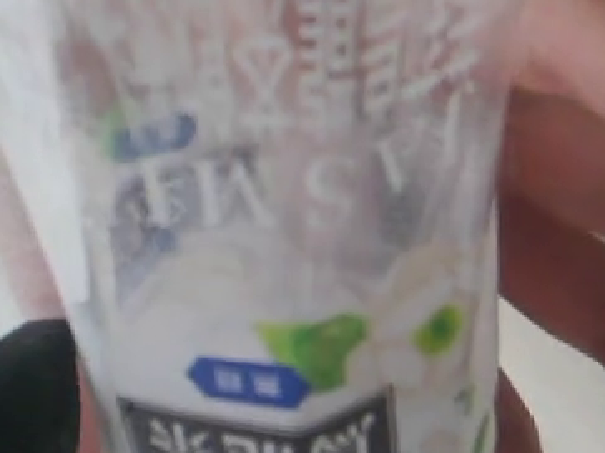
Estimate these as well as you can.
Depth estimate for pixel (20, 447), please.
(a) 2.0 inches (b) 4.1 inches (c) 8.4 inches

(b)

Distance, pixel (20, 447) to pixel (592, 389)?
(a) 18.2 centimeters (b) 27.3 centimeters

(a)

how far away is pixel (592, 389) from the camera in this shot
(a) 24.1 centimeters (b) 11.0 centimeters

(a)

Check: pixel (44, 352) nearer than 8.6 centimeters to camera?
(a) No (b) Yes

(a)

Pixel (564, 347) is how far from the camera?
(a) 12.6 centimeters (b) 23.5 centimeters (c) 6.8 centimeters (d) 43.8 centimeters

(b)

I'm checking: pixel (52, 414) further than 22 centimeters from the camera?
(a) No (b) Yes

(a)

